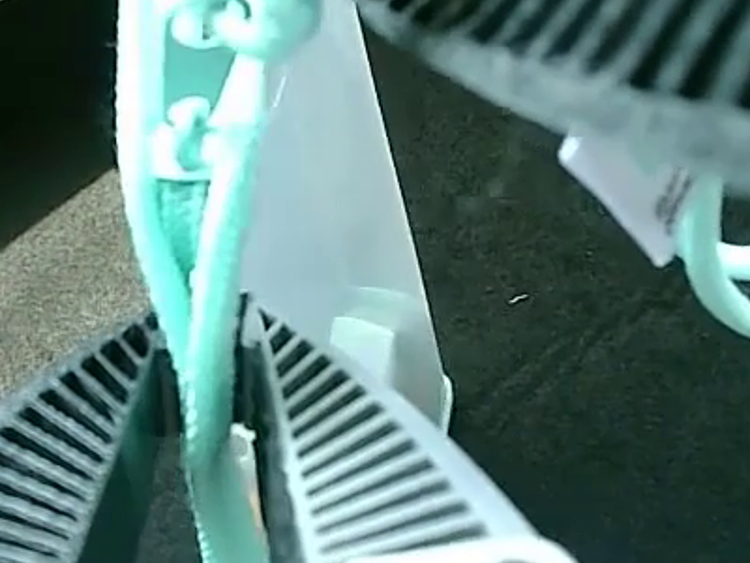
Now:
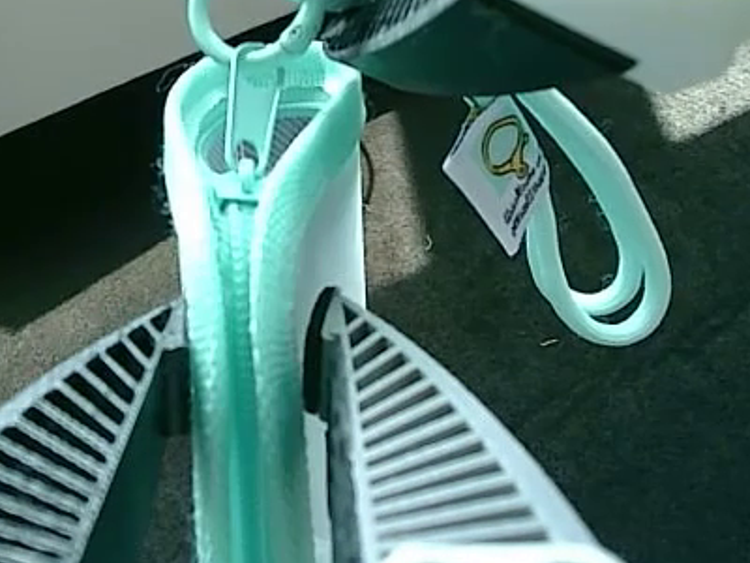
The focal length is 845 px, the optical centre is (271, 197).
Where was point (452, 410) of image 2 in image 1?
on the gripper
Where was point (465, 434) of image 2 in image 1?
on the gripper
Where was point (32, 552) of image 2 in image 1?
on the gripper
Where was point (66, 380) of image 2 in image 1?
on the gripper
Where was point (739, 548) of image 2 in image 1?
[723, 525]
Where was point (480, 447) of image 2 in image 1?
on the gripper
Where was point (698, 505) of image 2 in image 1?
[679, 478]
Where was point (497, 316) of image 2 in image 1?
[461, 268]
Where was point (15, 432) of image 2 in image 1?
on the gripper
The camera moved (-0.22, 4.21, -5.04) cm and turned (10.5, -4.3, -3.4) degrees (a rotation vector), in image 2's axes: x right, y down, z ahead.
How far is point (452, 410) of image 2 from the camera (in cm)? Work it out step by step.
Same point in image 1: it moves with the camera, so can't triangulate
Estimated depth ≈ 10.4 cm
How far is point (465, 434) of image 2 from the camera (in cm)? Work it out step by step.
Same point in image 1: it moves with the camera, so can't triangulate
Estimated depth ≈ 9.8 cm
